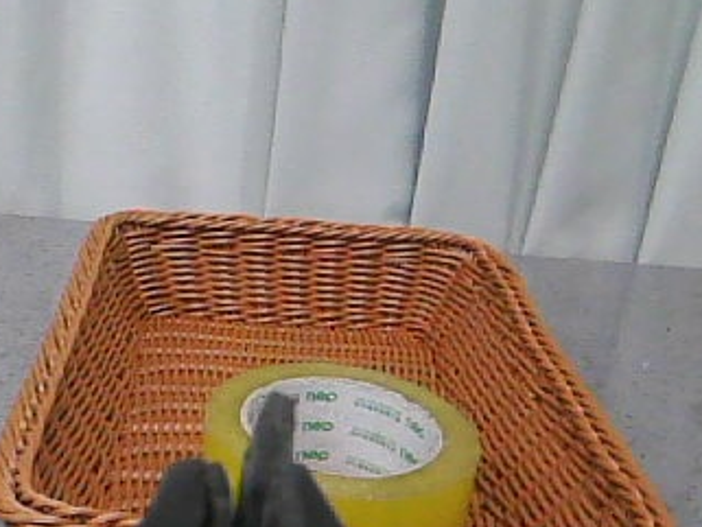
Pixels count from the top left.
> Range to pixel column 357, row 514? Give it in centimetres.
37.8 cm
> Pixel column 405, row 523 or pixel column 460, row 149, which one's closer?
Pixel column 405, row 523
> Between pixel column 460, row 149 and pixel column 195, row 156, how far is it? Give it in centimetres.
20.3 cm
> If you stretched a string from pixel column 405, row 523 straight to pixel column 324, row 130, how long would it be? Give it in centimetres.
47.8 cm
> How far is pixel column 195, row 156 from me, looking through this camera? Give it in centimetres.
82.6 cm
